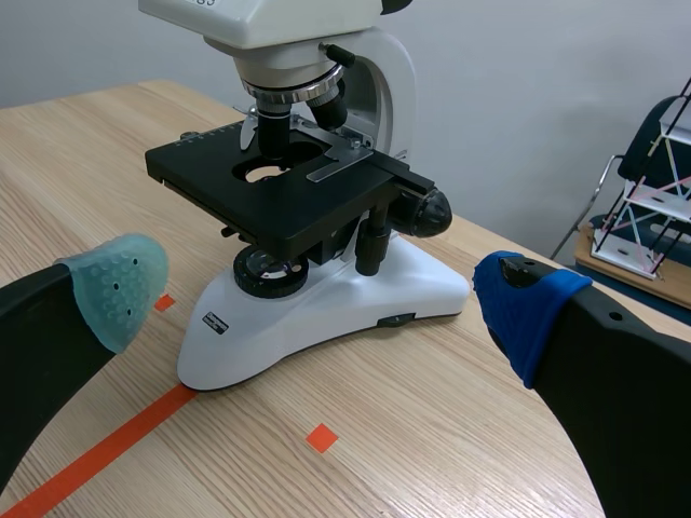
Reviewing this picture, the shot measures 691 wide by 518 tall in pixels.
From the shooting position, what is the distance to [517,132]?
51.76 inches

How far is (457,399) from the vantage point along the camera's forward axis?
393 mm

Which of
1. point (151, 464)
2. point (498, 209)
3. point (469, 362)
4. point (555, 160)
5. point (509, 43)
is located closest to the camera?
point (151, 464)

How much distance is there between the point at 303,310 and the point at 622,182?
1.41 meters

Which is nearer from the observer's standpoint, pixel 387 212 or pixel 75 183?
pixel 387 212

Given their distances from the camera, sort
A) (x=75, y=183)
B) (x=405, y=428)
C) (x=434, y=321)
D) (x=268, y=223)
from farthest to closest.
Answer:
(x=75, y=183), (x=434, y=321), (x=405, y=428), (x=268, y=223)

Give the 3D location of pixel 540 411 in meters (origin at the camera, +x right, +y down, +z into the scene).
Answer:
(0.177, 0.146, 0.394)

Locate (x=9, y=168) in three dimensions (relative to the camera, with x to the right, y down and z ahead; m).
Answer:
(-0.478, -0.122, 0.580)

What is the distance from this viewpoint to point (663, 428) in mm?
64

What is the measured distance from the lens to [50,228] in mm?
498

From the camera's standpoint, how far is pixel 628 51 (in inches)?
45.21

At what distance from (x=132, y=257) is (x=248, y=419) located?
28.7 centimetres

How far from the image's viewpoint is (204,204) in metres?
0.27

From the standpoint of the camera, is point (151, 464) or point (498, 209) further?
point (498, 209)

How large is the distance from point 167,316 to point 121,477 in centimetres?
15.5

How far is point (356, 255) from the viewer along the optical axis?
0.39m

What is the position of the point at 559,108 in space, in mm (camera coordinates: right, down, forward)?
(623, -446, 1258)

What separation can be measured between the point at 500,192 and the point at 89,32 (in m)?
1.27

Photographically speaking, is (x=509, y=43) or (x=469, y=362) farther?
(x=509, y=43)

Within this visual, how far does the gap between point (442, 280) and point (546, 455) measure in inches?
7.25

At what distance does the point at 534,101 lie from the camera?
1.25 meters

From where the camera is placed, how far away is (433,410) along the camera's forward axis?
380 millimetres

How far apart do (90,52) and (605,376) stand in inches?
49.67
